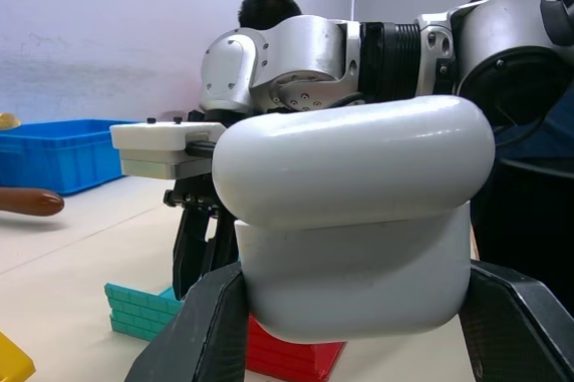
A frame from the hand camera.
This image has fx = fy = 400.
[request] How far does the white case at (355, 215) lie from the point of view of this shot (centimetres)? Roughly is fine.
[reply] 8 centimetres
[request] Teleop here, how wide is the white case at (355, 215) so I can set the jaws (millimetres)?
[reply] 49 millimetres
